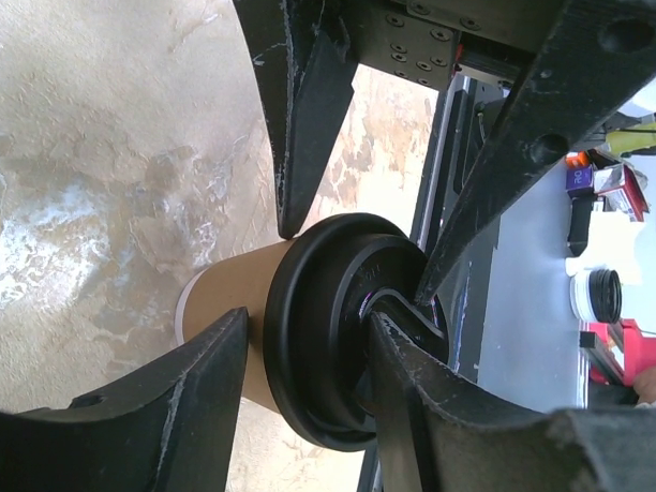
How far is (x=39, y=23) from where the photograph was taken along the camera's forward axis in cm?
17.3

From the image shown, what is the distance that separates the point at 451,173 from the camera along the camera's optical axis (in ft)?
1.432

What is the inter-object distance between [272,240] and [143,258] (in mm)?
81

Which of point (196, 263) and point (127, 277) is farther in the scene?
point (196, 263)

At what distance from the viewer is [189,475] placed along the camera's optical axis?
83 millimetres

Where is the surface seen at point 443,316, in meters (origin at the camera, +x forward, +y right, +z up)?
(0.177, 0.049, -0.030)

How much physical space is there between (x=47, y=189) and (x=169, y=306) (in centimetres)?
7.3

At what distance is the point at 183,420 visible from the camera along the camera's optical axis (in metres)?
0.079

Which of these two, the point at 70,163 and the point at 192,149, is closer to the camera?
the point at 70,163

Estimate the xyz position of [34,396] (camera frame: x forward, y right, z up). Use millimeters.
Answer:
(159, -113, -58)

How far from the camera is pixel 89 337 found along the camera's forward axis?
0.576ft

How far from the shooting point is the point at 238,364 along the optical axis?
0.129 meters

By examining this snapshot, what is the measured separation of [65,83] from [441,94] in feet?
1.191

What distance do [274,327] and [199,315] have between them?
0.065 meters

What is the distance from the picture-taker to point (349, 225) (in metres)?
0.154

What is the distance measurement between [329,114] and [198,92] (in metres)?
0.103

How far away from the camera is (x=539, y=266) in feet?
2.001

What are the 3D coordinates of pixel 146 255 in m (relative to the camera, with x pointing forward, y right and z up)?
(0.197, -0.086, -0.005)

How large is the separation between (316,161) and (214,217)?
0.282ft

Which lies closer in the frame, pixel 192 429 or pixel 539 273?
pixel 192 429

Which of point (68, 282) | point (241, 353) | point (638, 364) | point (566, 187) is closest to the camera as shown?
point (241, 353)

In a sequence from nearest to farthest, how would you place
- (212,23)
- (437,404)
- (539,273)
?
1. (437,404)
2. (212,23)
3. (539,273)

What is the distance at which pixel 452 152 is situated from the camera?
0.443m
